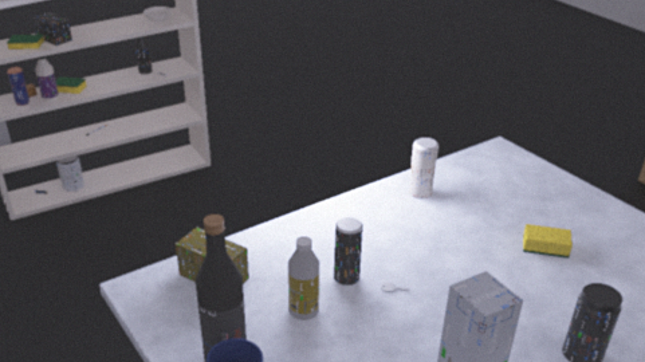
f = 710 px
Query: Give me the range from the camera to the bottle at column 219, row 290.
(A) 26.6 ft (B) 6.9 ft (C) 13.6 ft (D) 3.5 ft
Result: (D) 3.5 ft
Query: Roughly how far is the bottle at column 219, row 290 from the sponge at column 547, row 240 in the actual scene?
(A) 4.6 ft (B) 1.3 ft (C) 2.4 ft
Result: (C) 2.4 ft
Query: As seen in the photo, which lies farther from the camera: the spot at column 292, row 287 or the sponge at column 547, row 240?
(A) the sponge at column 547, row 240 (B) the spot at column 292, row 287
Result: (A) the sponge at column 547, row 240
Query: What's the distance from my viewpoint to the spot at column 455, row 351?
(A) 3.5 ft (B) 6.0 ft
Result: (A) 3.5 ft
